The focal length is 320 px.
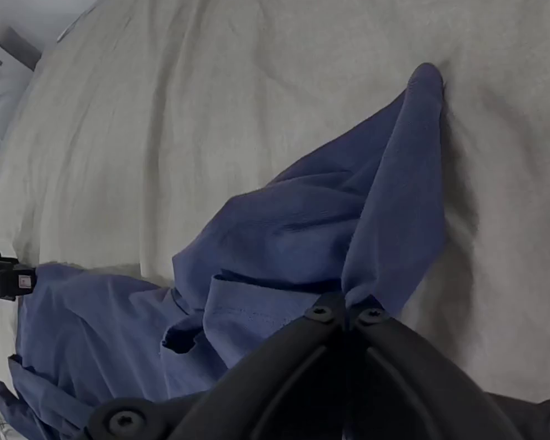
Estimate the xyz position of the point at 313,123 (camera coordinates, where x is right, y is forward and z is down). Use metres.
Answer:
(0.023, 0.191, -0.060)

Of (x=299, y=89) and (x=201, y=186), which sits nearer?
(x=299, y=89)

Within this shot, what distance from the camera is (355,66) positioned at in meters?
0.183

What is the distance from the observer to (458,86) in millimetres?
141

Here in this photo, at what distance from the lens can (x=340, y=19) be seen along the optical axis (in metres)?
0.200

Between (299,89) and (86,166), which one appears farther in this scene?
(86,166)

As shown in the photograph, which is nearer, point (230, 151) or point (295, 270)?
point (295, 270)

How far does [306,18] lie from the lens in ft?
0.719

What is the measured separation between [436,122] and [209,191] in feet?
0.521

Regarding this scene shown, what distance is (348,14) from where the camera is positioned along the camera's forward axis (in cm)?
19.7

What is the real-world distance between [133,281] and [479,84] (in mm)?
285

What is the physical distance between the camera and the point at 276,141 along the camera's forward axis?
20.3 centimetres

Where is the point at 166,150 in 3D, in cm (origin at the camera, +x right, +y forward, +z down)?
(-9.7, 26.7, -5.7)

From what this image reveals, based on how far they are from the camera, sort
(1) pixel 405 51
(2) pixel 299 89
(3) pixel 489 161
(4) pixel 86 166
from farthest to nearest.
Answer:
1. (4) pixel 86 166
2. (2) pixel 299 89
3. (1) pixel 405 51
4. (3) pixel 489 161

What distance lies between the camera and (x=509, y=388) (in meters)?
0.107

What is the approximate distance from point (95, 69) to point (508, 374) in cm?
63.6

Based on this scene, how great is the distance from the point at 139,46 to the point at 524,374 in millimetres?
515

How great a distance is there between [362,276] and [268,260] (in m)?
0.052

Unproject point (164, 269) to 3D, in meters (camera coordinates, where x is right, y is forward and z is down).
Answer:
(-0.085, 0.237, 0.039)

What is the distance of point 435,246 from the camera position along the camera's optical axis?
0.126 metres

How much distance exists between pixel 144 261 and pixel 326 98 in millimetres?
192

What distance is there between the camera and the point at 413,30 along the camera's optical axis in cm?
16.4

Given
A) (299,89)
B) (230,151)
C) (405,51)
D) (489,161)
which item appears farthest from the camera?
(230,151)
